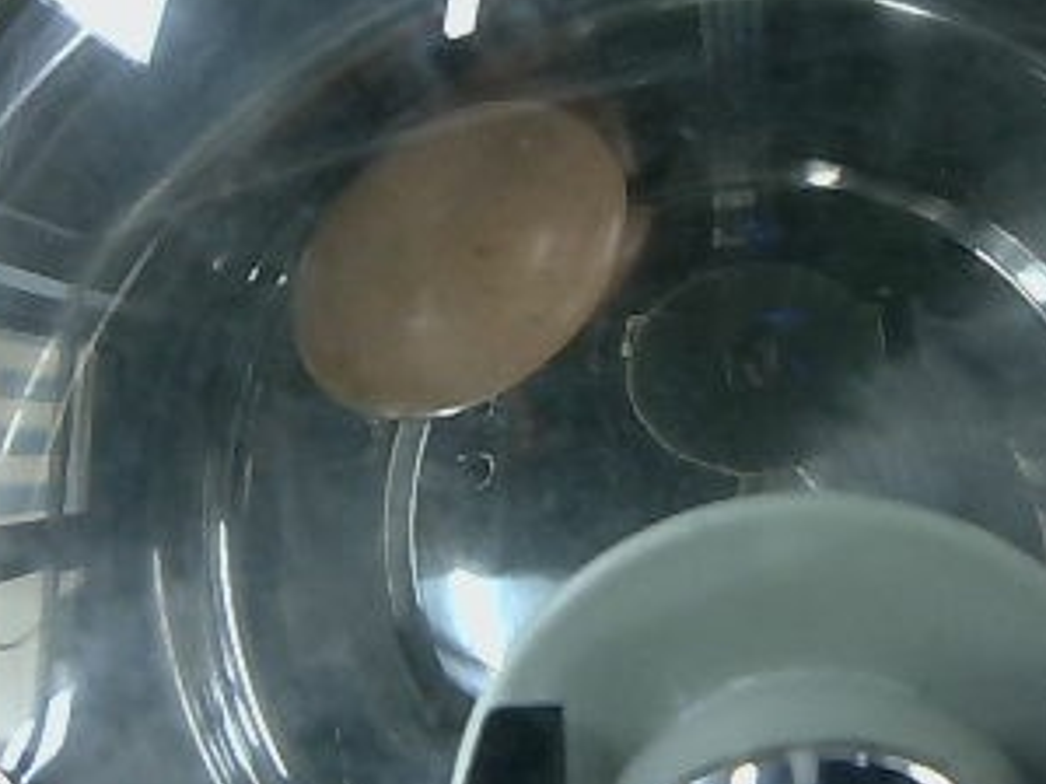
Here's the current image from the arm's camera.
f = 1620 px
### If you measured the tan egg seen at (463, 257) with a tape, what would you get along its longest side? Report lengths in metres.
about 0.059 m

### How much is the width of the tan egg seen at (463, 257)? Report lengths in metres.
about 0.041 m

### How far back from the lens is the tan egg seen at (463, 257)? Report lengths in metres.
about 0.246 m

